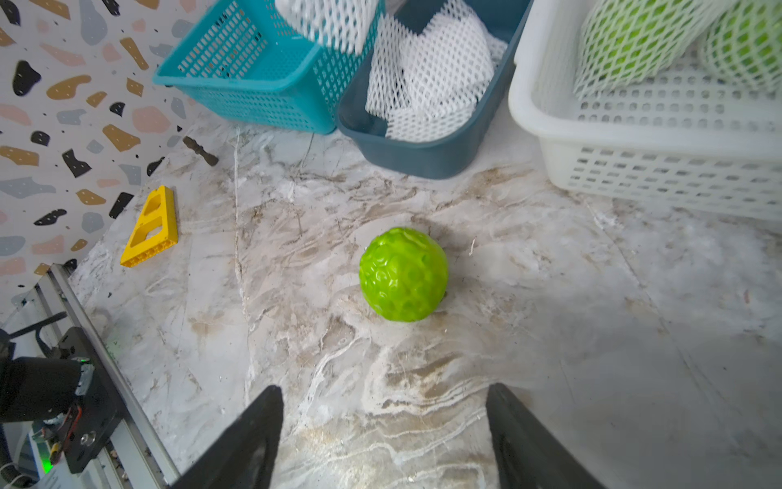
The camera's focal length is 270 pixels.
**Question:** Please state the horizontal and vertical adjustment that aligns the gripper's axis with the dark blue bin near (438, 158).
A. 1.9 in to the right / 1.5 in down
B. 1.9 in to the left / 1.5 in down
C. 1.9 in to the left / 1.5 in up
D. 1.9 in to the right / 1.5 in up
**Answer:** D. 1.9 in to the right / 1.5 in up

**Question:** Estimate the distance between the camera and the dark blue bin near (438, 158).
A. 16.0 in
B. 6.4 in
C. 10.2 in
D. 25.3 in
**Answer:** C. 10.2 in

**Question:** fingertip offset to the white lattice basket near (677, 139) in gripper frame?
A. 5.6 in to the left / 2.8 in down / 3.2 in forward
B. 5.6 in to the right / 2.8 in up / 3.2 in forward
C. 5.6 in to the left / 2.8 in up / 3.2 in forward
D. 5.6 in to the right / 2.8 in down / 3.2 in forward
**Answer:** B. 5.6 in to the right / 2.8 in up / 3.2 in forward

